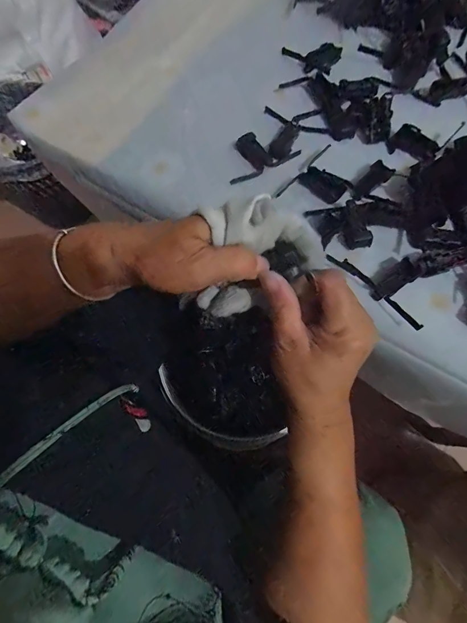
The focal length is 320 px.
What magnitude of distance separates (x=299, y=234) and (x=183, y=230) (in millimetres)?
80

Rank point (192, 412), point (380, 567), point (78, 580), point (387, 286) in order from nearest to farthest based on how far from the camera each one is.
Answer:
point (78, 580), point (387, 286), point (380, 567), point (192, 412)

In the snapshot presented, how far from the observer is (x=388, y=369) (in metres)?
0.32

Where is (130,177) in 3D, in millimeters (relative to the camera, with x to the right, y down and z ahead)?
(-109, -142, 340)

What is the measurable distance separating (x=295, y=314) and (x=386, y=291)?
4.64 inches

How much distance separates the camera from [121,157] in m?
0.34

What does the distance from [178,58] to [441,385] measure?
0.49 m

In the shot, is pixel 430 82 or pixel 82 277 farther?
pixel 430 82

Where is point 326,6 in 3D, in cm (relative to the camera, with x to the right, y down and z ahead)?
(12.2, -40.1, 41.9)

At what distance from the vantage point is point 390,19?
39.5 cm

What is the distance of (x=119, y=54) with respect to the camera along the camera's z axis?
396 mm

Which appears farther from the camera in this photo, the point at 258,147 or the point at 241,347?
the point at 241,347

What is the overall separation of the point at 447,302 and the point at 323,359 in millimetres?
164

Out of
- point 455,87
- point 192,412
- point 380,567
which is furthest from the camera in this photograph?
point 192,412

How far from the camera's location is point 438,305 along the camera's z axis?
292 millimetres

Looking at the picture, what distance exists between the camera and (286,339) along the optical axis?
21.8 cm

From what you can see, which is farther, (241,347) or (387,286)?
(241,347)

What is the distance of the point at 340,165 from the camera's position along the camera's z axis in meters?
0.34

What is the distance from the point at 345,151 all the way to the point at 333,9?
0.749 ft

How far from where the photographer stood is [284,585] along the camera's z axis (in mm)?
231

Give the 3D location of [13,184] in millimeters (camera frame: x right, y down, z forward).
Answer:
(-519, -301, 754)

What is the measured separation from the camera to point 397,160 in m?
0.34

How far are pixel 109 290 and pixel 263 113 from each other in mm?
271
